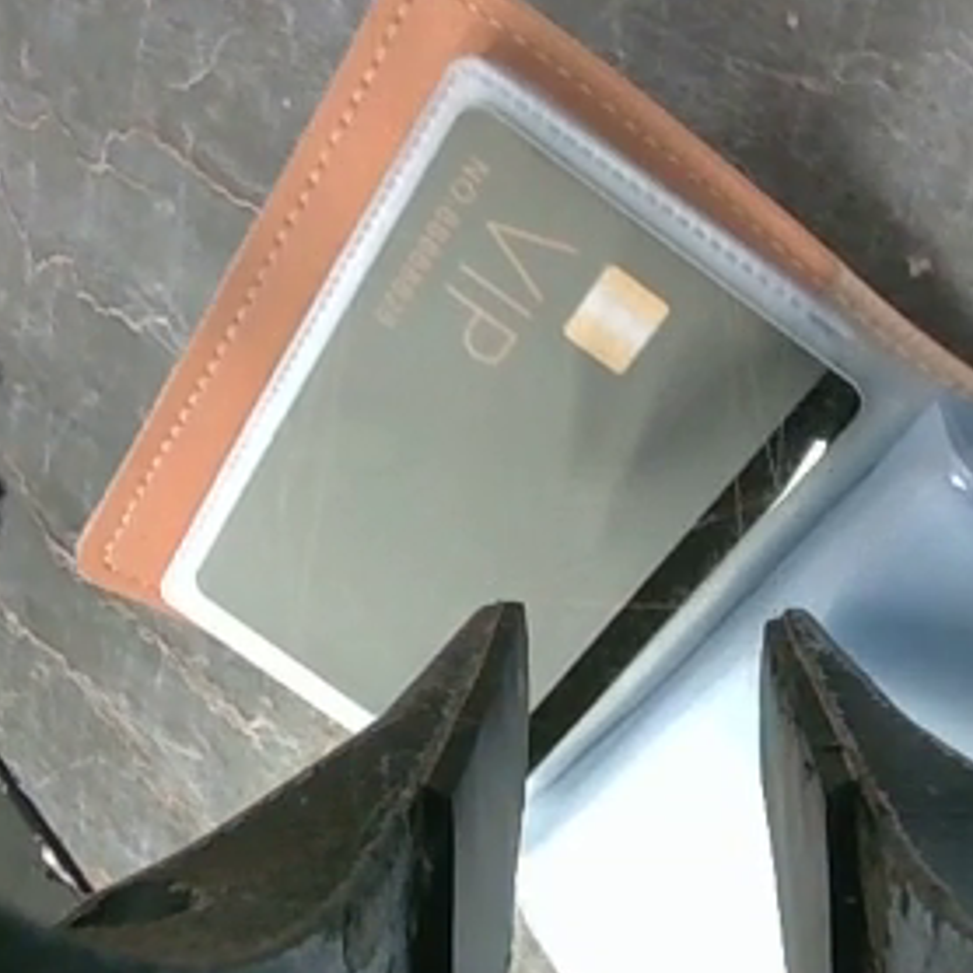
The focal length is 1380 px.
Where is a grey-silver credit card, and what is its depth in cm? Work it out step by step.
Position in the image: (544, 418)
Edges: (329, 337), (675, 604)
Apparent size = sqrt((675 - 329)**2 + (604 - 337)**2) = 437 px
Real size ~ 5.3 cm
Distance = focal length * real size / apparent size = 1380 * 5.3 / 437 = 16.7 cm
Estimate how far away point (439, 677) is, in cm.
12.1
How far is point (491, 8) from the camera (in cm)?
14.9
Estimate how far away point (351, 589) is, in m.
0.18
